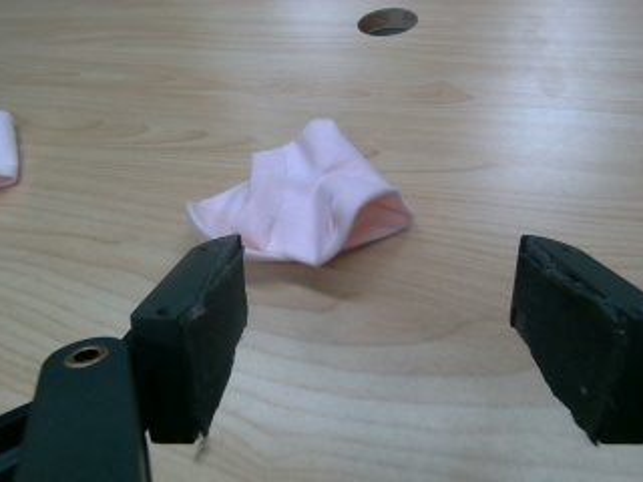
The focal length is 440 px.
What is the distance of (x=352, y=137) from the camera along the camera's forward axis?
268 millimetres

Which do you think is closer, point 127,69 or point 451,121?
point 451,121

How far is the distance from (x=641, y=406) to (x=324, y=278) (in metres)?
0.15

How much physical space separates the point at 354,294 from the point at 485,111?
0.15m

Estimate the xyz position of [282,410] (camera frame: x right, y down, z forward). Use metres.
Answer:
(-0.015, 0.065, 0.169)

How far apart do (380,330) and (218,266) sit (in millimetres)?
111

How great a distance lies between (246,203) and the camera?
232 mm

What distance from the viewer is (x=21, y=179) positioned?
29.9 cm

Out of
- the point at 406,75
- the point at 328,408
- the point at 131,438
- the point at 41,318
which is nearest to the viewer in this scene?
the point at 131,438

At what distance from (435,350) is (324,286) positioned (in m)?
0.06

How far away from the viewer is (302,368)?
0.18 metres

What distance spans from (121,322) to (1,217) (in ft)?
0.43

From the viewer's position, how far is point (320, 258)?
0.20 metres

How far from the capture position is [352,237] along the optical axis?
0.21m

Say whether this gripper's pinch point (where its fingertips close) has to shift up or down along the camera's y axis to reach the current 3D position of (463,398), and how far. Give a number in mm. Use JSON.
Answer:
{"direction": "down", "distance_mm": 52}

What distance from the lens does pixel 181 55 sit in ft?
1.24

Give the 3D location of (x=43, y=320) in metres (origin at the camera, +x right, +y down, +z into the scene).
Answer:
(-0.135, 0.039, 0.219)

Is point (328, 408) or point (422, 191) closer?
point (328, 408)

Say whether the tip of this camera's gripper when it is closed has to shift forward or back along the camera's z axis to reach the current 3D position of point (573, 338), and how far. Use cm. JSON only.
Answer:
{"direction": "back", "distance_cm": 3.7}

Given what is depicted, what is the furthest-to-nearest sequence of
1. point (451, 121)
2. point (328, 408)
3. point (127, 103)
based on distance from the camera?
point (127, 103) → point (451, 121) → point (328, 408)

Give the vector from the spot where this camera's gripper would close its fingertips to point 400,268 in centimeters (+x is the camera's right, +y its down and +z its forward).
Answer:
(2.2, 0.6, 8.9)

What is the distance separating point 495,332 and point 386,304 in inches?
1.81

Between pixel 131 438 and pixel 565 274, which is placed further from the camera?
pixel 565 274

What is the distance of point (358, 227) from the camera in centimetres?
20.4

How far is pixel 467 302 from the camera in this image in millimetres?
184

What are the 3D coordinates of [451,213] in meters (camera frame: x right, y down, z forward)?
(0.065, -0.014, 0.216)

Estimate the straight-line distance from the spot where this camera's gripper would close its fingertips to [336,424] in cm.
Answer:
8.0
